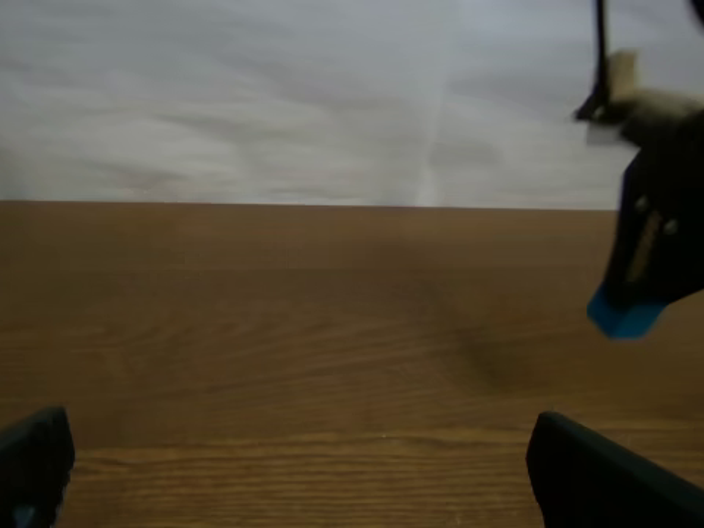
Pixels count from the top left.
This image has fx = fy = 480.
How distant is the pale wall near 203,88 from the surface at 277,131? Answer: roughly 0.102 m
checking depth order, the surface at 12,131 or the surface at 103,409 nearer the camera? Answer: the surface at 103,409
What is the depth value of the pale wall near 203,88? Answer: roughly 0.536 m
